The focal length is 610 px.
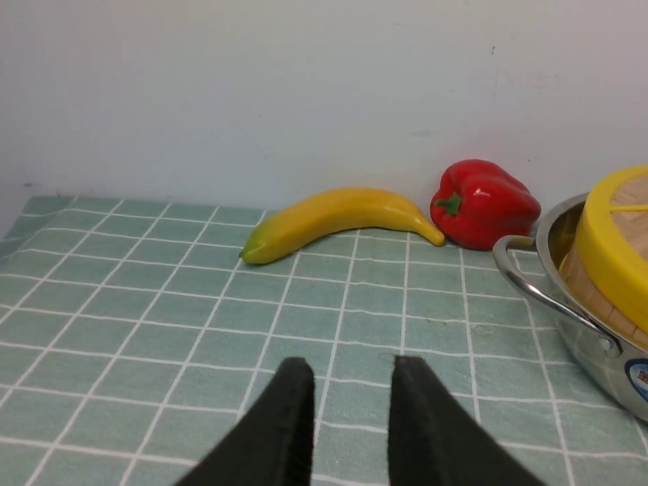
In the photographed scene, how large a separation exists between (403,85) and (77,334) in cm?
33.1

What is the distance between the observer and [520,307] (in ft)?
1.51

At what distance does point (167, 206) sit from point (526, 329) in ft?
1.17

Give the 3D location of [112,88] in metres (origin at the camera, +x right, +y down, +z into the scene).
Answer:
(-0.194, -0.142, 0.570)

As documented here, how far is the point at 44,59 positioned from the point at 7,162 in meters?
0.12

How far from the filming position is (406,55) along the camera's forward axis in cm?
52.2

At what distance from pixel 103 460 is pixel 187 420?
0.159 ft

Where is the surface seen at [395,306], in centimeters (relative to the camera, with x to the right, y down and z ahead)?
(5.4, 4.8, 45.9)

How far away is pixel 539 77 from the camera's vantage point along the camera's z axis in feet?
1.69

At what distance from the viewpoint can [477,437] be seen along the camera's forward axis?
85 mm

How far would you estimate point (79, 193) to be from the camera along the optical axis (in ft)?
2.06

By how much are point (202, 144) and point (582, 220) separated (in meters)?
0.35

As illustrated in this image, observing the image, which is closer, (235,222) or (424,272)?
(424,272)

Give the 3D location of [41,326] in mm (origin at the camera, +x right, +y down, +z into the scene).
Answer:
(-196, 58, 430)

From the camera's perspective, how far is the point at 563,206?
45.3 centimetres

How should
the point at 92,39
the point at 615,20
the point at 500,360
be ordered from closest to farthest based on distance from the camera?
the point at 500,360 < the point at 615,20 < the point at 92,39

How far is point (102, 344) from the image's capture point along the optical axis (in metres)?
0.41

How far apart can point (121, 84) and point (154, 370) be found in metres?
0.30

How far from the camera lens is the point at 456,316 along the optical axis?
44.9 cm

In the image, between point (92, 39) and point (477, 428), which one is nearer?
point (477, 428)

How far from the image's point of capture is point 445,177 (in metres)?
0.55

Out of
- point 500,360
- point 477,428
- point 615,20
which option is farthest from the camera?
point 615,20
